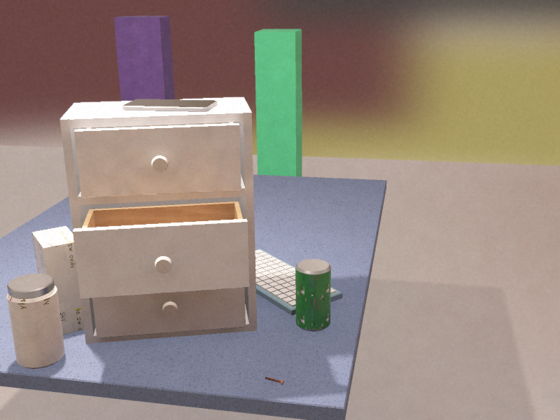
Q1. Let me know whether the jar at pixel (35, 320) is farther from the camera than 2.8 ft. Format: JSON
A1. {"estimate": true}

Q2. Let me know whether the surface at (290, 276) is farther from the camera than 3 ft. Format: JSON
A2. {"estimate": true}

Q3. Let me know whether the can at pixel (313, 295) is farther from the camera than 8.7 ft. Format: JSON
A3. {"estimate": false}

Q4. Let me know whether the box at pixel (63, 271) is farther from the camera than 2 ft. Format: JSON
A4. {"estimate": true}

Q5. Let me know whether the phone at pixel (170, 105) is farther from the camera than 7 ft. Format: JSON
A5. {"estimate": false}

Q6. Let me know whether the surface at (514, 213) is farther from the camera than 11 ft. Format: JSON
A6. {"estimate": true}

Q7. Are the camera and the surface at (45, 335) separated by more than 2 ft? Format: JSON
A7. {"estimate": true}

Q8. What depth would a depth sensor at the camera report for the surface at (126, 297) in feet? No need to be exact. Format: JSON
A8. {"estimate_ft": 4}

